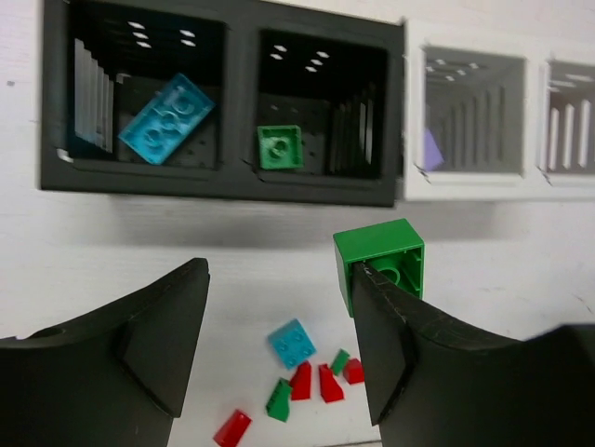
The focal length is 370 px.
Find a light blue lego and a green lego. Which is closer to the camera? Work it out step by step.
Light blue lego: pixel (165, 118), depth ≈ 26.5 cm
Green lego: pixel (381, 252), depth ≈ 13.9 cm
Depths: 13.9 < 26.5
Answer: green lego
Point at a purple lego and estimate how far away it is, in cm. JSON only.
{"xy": [430, 148], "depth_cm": 29.8}
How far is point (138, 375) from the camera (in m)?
0.085
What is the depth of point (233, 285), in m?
0.327
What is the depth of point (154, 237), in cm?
30.9
